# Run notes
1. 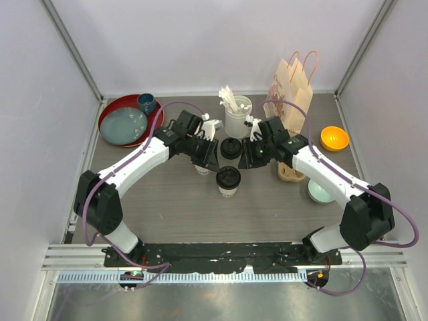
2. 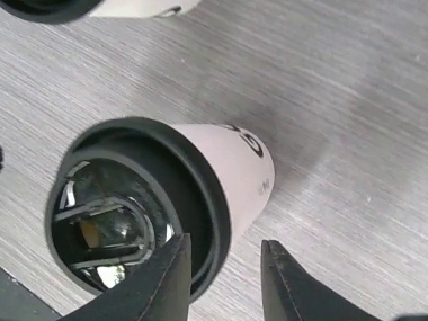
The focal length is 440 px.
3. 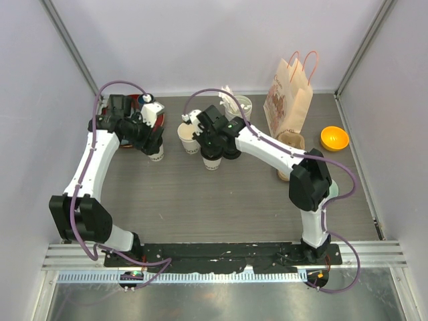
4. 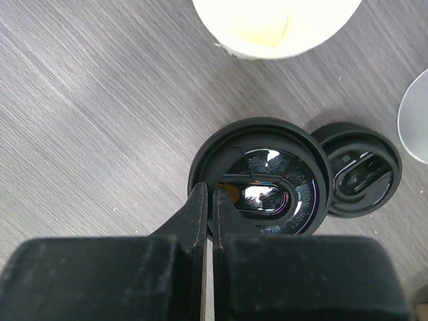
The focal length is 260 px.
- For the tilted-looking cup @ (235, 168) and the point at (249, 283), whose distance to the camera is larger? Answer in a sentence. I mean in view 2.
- Of the pair the tilted-looking cup @ (235, 168) and the point at (249, 283), the one farther out is the point at (249, 283).
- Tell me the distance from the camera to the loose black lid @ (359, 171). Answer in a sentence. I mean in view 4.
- From the lens, the loose black lid @ (359, 171) is about 0.230 m away.
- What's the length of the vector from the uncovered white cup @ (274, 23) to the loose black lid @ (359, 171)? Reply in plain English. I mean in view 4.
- Straight-line distance, the uncovered white cup @ (274, 23) to the loose black lid @ (359, 171): 0.153 m.
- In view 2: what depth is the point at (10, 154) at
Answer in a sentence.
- Looking through the camera, the point at (10, 154) is about 0.375 m away.
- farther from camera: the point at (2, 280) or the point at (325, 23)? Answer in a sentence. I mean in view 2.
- Of the point at (2, 280) and the point at (325, 23), the camera is farther from the point at (2, 280).
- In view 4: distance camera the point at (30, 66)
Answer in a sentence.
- Judging by eye, the point at (30, 66) is 0.247 m from the camera.
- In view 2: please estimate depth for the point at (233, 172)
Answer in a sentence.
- The estimated depth of the point at (233, 172) from the camera is 0.200 m.
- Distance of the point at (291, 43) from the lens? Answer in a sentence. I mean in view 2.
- The range from the camera to the point at (291, 43) is 0.260 m.
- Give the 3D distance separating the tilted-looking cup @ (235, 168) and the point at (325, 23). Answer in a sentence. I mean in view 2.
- The straight-line distance between the tilted-looking cup @ (235, 168) and the point at (325, 23) is 0.105 m.
